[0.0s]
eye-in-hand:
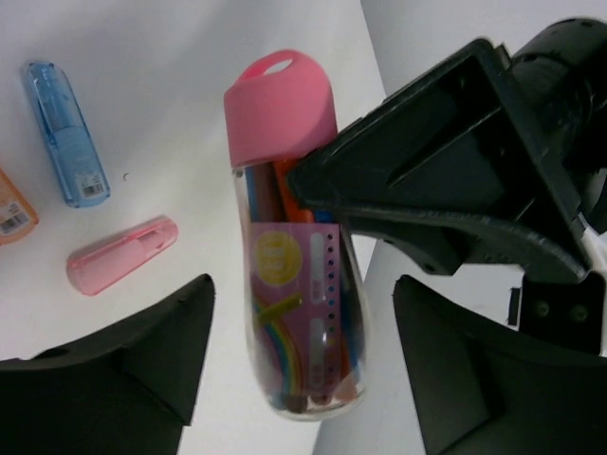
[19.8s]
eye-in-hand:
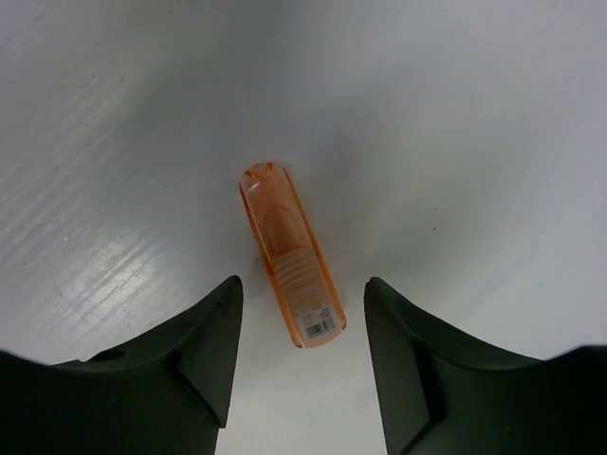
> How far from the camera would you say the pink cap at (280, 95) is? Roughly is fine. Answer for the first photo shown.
12 centimeters
